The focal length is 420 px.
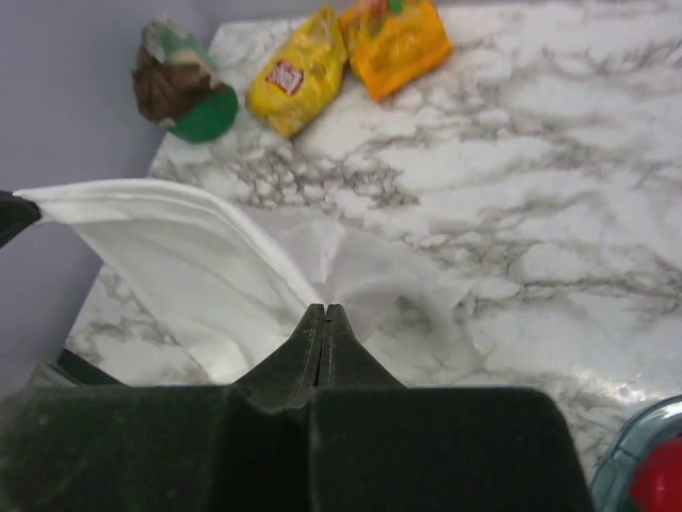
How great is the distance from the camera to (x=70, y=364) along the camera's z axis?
0.714m

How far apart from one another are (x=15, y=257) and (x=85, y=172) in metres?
0.181

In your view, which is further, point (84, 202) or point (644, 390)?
point (644, 390)

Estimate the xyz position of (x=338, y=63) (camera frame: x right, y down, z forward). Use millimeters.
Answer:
(-9, -296, 633)

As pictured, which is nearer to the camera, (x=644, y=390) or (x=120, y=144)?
(x=644, y=390)

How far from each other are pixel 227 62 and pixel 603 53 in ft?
2.095

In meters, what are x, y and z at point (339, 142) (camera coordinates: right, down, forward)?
(-0.007, -0.175, 0.631)

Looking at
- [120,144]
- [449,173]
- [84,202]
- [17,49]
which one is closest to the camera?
[84,202]

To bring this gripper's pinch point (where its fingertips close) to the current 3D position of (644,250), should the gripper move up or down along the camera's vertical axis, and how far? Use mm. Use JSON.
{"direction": "up", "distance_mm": 28}

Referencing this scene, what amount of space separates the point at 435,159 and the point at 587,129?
0.180 meters

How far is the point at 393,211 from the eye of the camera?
55.5cm

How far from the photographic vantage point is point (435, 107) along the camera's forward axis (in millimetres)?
583

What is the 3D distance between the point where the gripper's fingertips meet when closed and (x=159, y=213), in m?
0.119

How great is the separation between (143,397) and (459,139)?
0.570 meters

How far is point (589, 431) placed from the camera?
391mm

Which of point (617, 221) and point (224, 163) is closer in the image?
point (617, 221)

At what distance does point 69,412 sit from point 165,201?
0.632 ft

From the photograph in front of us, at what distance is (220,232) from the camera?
8.19 inches

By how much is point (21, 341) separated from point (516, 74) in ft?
2.872

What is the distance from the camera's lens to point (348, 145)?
62.1 cm

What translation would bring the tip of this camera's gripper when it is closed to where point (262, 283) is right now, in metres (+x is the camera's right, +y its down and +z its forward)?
(-0.035, -0.007, 0.060)

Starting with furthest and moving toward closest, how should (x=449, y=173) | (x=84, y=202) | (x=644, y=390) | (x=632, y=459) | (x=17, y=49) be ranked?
1. (x=17, y=49)
2. (x=449, y=173)
3. (x=644, y=390)
4. (x=632, y=459)
5. (x=84, y=202)

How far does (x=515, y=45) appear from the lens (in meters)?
0.564

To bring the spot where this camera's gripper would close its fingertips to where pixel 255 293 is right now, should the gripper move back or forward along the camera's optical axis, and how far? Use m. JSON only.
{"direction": "forward", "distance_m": 0.065}

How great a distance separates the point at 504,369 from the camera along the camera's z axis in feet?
1.438

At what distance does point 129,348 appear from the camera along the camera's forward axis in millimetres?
669

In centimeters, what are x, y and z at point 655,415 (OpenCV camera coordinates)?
(23.5, 11.8, 31.2)
